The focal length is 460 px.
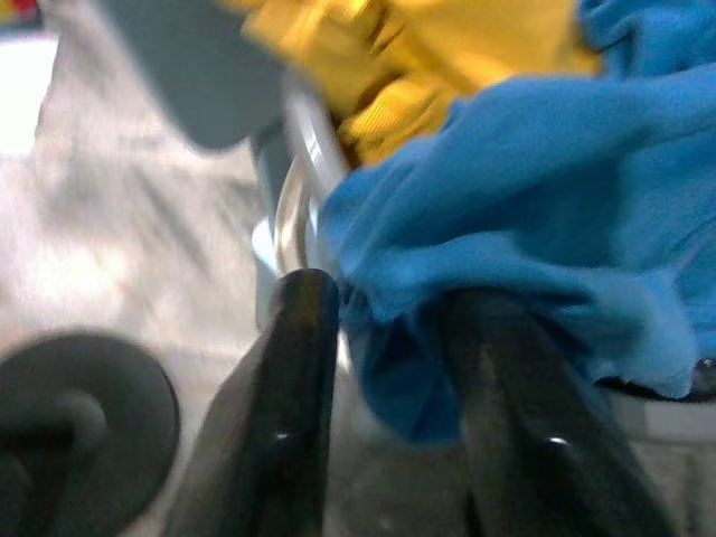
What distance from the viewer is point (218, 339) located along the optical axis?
72.1 centimetres

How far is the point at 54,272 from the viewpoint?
71.6 centimetres

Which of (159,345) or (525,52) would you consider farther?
(159,345)

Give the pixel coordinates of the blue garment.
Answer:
[505, 213]

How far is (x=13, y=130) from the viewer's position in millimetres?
787

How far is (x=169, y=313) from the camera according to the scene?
2.367 feet

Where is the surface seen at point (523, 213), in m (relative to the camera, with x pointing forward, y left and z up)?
(0.088, -0.032, 0.011)

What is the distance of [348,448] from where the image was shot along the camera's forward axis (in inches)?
27.75

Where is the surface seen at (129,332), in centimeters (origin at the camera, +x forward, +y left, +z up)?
(70.2, 35.9, -9.9)

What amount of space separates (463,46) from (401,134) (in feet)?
0.14

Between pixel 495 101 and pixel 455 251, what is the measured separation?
27 mm

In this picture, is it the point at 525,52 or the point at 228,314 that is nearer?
the point at 525,52

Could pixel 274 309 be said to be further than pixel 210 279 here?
No

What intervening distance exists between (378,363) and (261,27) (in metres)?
0.16

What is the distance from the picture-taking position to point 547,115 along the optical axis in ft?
0.25

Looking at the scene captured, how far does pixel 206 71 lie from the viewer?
25.9cm

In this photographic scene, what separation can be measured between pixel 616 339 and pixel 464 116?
5.3cm

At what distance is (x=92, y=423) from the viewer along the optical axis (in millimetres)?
638
